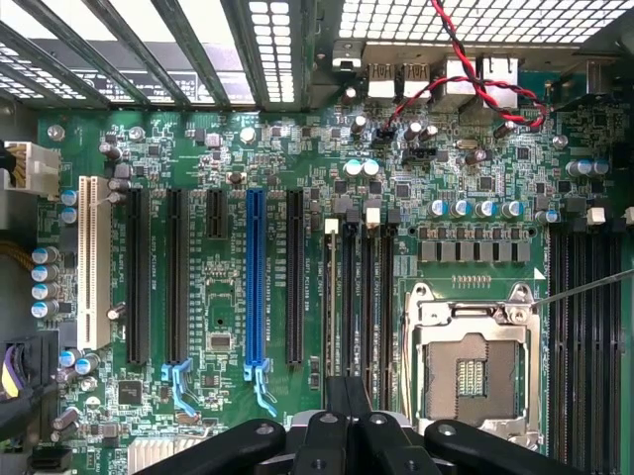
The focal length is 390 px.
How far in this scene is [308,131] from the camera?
0.688 ft

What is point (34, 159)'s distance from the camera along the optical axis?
0.183 metres

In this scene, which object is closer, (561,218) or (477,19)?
(477,19)

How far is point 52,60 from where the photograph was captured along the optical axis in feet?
0.506

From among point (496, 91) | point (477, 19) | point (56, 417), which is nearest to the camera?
point (477, 19)

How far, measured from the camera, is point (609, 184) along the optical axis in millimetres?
216

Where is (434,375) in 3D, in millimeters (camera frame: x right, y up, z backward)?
(64, -72, -209)

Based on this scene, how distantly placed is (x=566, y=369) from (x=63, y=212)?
28.1cm

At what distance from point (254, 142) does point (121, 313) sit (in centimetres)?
11.2

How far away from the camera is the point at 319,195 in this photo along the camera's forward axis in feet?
0.688

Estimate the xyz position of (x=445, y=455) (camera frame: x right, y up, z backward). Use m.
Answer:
(0.029, -0.048, -0.087)

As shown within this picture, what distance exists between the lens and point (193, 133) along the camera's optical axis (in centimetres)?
20.6

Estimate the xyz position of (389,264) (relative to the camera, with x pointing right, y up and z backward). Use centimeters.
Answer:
(3.9, -1.2, -20.6)

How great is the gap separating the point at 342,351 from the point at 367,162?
0.330 feet

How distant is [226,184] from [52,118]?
0.097 m

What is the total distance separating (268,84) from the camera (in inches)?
6.88

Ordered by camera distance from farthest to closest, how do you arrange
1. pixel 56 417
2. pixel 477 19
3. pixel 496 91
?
pixel 56 417 > pixel 496 91 > pixel 477 19

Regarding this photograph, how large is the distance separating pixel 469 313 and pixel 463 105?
110 millimetres

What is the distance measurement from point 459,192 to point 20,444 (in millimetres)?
253

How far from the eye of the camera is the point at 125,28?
0.427 feet

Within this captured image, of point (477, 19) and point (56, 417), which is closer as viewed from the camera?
point (477, 19)

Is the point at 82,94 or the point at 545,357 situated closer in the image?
the point at 82,94

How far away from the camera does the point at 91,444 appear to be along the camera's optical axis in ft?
0.668
